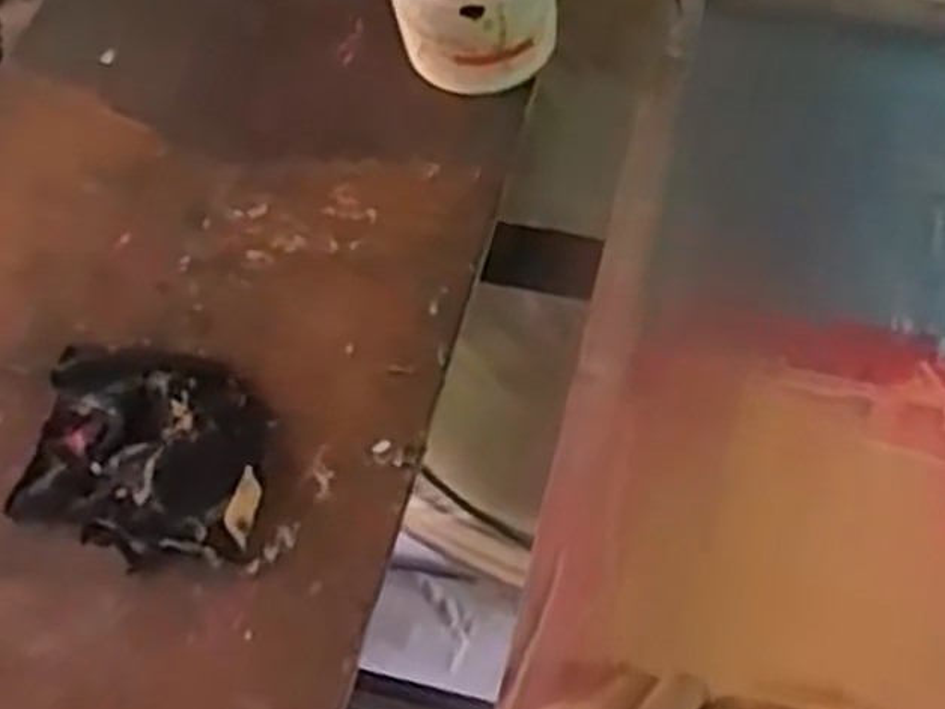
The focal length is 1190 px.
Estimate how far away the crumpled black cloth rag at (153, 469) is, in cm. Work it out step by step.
Edges: (7, 497), (262, 497)
Real span ≈ 14.7 cm
Apparent span = 262 - 7 = 255 px
Depth = focal length · real span / apparent span = 1190 · 14.7 / 255 = 68.6 cm
